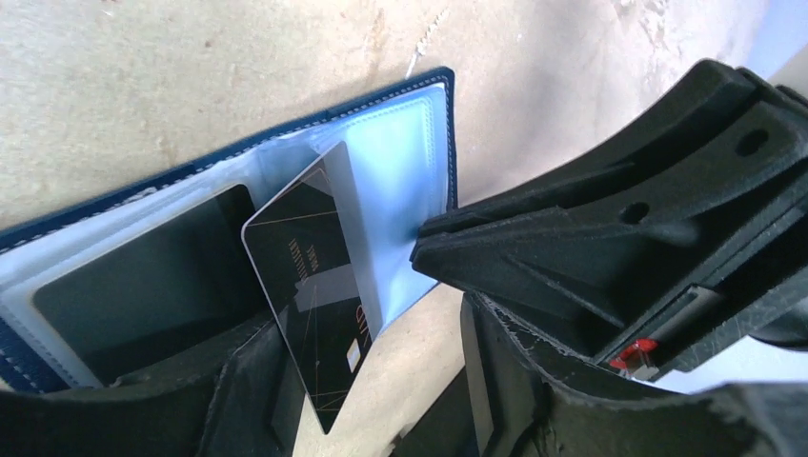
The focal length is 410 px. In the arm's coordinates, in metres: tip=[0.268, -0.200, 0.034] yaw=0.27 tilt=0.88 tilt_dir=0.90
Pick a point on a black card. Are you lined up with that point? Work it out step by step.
Black card: pixel (292, 238)
Where the gripper would land if lowered straight down: (362, 283)
Error right in the image ≈ -0.033 m
Error up in the image ≈ 0.031 m
Image right, in the arm's axes = (cos(yaw), sin(yaw)) = (cos(0.27), sin(0.27)) = (0.964, 0.267)
Image up, in the arm's axes = (-sin(yaw), cos(yaw)) = (-0.267, 0.964)
Move = error right × image right + error up × image up = -0.033 × (0.964, 0.267) + 0.031 × (-0.267, 0.964) = (-0.040, 0.021) m
Goal = tip + move = (0.268, -0.200) + (-0.040, 0.021) = (0.228, -0.179) m
Length of the move = √((-0.040)² + 0.021²) = 0.045 m
Lined up (within 0.02 m)? 0.045 ≥ 0.02, so no
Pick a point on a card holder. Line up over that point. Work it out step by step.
Card holder: pixel (393, 180)
Where the gripper would land if lowered straight down: (362, 283)
Error right in the image ≈ 0.018 m
Error up in the image ≈ 0.038 m
Image right, in the arm's axes = (cos(yaw), sin(yaw)) = (cos(0.27), sin(0.27)) = (0.964, 0.267)
Image up, in the arm's axes = (-sin(yaw), cos(yaw)) = (-0.267, 0.964)
Move = error right × image right + error up × image up = 0.018 × (0.964, 0.267) + 0.038 × (-0.267, 0.964) = (0.007, 0.041) m
Goal = tip + move = (0.268, -0.200) + (0.007, 0.041) = (0.275, -0.159) m
Length of the move = √(0.007² + 0.041²) = 0.042 m
Lined up before the move (within 0.02 m)? 0.042 ≥ 0.02, so no
